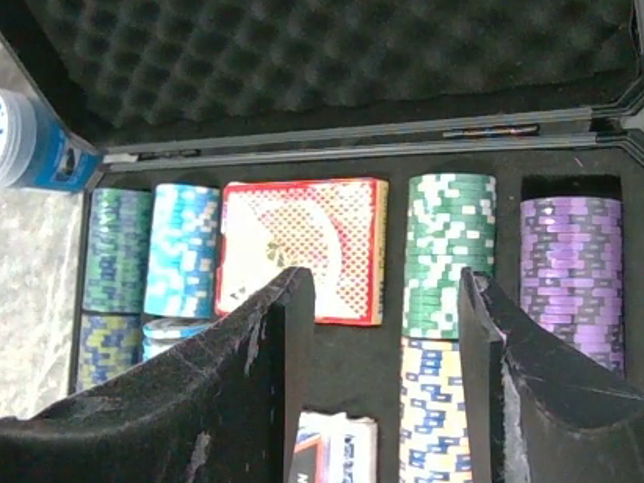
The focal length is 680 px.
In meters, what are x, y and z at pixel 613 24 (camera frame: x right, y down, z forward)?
(0.112, -0.083, 0.245)

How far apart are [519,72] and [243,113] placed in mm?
152

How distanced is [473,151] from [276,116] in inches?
4.43

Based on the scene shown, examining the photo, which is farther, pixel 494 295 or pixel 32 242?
pixel 32 242

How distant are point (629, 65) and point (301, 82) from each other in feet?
0.51

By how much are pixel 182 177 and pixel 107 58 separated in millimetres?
80

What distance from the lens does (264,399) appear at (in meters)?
0.10

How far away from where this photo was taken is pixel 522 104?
0.892 feet

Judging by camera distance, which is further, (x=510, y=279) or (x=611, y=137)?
(x=510, y=279)

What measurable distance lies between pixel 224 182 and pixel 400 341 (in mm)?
131

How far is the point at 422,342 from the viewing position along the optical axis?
275mm

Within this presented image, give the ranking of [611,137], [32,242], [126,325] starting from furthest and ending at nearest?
[32,242]
[126,325]
[611,137]

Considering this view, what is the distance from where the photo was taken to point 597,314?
0.24 meters

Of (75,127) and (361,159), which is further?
(75,127)

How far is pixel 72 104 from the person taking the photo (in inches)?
16.35

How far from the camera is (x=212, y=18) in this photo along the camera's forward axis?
0.34 meters

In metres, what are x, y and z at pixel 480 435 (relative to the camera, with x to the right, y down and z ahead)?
(0.023, 0.027, 0.096)

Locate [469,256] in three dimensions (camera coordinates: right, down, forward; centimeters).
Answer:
(6.0, 0.6, 27.2)

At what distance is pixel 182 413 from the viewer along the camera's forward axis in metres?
0.07

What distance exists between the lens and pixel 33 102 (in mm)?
469

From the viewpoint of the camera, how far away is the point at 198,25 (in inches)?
13.52

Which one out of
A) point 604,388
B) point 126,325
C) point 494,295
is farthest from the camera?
point 126,325
